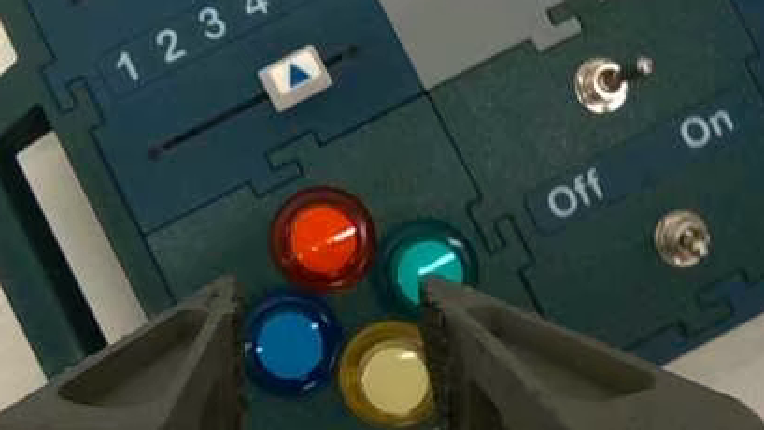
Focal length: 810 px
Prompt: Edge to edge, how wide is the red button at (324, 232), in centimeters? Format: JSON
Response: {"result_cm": 3.1}

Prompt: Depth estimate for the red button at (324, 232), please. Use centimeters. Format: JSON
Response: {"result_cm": 24.5}

